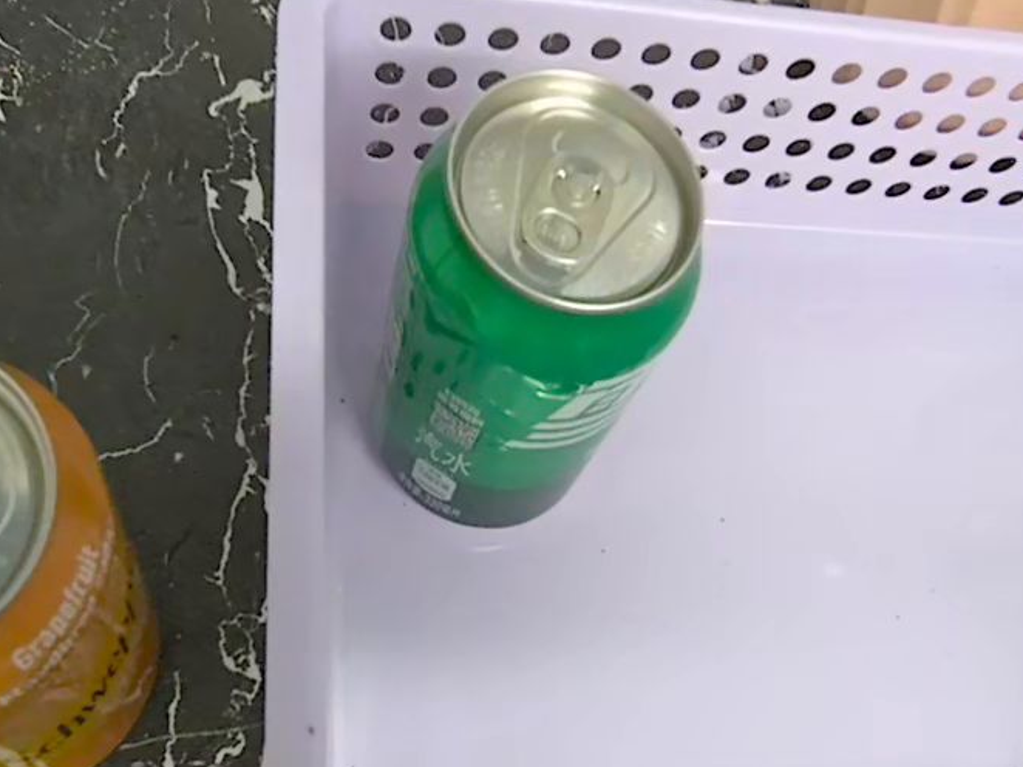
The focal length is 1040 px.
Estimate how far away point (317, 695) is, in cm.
19.9
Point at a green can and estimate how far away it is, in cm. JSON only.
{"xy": [552, 237], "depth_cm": 20.6}
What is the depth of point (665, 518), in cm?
31.4
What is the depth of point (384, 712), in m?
0.28
